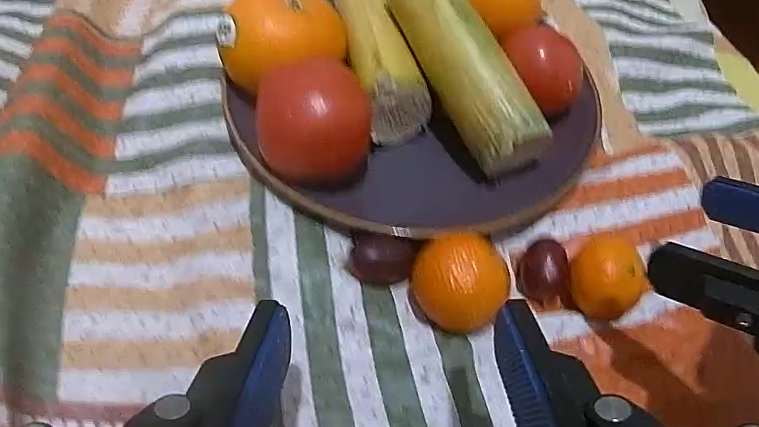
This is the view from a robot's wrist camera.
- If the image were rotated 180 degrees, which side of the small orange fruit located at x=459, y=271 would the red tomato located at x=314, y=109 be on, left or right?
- Right.
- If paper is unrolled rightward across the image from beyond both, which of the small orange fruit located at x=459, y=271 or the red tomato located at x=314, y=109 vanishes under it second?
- The small orange fruit.
